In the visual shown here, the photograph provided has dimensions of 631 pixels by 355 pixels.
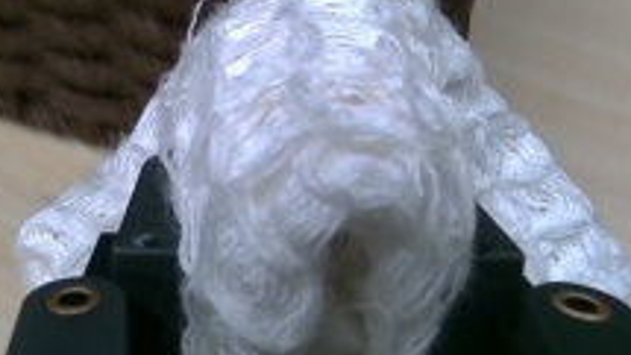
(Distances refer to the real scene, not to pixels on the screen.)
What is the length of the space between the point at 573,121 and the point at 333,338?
5.52 inches

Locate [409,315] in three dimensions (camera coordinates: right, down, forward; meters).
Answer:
(0.010, 0.015, 0.075)

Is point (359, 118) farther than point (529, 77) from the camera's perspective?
No

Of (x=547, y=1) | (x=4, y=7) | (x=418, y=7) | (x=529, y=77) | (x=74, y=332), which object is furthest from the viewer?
(x=547, y=1)

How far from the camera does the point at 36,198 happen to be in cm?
15.9

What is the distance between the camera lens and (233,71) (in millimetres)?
80

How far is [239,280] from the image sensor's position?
0.228 ft

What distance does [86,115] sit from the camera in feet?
0.53

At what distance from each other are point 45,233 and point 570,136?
145mm

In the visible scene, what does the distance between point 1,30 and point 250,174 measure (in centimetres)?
10.8

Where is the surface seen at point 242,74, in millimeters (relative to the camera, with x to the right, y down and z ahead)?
(-9, -13, 79)

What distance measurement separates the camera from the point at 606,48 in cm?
21.1

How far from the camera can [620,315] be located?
7.3 cm

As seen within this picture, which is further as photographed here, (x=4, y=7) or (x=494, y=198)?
(x=4, y=7)

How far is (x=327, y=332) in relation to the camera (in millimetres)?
74

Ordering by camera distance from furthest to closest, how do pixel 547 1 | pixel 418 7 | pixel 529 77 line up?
pixel 547 1 → pixel 529 77 → pixel 418 7

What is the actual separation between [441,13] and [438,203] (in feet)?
0.12

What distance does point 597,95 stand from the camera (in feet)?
0.65

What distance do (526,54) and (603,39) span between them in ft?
0.09

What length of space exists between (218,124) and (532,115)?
0.450 feet

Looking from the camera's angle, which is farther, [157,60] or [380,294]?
[157,60]

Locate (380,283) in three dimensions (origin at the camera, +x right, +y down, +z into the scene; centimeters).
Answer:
(0.7, 1.2, 7.3)

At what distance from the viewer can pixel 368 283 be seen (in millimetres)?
72
